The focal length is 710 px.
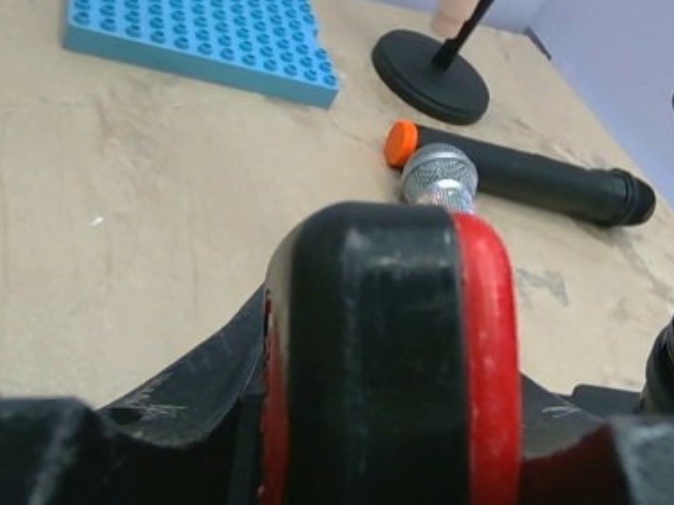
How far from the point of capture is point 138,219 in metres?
0.376

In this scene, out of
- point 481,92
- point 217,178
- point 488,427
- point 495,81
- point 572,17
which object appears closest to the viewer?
point 488,427

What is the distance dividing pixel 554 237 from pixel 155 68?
32.3 centimetres

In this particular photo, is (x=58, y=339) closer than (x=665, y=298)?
Yes

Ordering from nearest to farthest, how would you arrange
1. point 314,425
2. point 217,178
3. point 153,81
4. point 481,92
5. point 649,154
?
point 314,425
point 217,178
point 153,81
point 481,92
point 649,154

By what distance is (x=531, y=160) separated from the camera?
21.08 inches

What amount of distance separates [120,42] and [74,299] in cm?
19.2

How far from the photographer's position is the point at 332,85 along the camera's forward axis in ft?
1.674

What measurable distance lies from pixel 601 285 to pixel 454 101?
0.193 m

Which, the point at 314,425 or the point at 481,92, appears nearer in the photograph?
the point at 314,425

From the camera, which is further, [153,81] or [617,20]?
[617,20]

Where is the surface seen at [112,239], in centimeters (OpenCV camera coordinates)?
(-11.4, -0.7, 35.9)

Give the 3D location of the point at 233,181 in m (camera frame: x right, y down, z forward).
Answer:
(-0.062, -0.043, 0.426)

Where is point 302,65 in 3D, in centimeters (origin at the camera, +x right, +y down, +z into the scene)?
(-2.6, -13.8, 51.0)

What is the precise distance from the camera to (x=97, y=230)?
1.175 ft

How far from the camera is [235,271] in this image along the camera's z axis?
38.1 centimetres

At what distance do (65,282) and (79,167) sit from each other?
0.077 metres

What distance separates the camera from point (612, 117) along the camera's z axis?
0.772m

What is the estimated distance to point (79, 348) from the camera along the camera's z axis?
313 millimetres

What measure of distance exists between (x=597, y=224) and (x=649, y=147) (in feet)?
0.667

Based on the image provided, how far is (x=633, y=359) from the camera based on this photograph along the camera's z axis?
49.0 cm

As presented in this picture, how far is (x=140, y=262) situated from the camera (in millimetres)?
358
